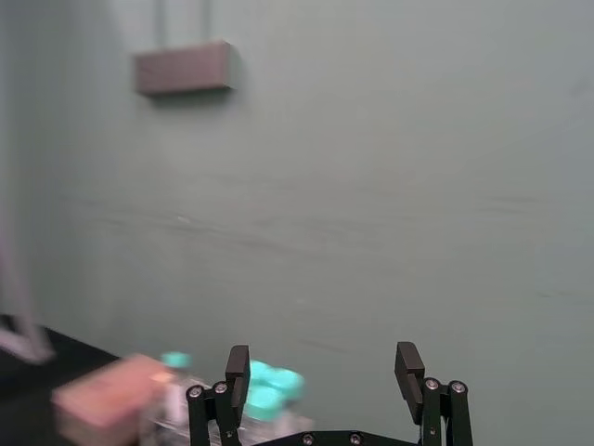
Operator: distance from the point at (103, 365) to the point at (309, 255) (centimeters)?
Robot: 40.4
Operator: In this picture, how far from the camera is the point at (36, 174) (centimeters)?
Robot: 110.0
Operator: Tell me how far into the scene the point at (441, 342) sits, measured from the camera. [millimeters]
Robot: 645
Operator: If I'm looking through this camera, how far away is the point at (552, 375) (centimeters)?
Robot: 57.9
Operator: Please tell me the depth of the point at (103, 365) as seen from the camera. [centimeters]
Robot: 58.2
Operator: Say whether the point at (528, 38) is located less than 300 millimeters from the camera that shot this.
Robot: nope
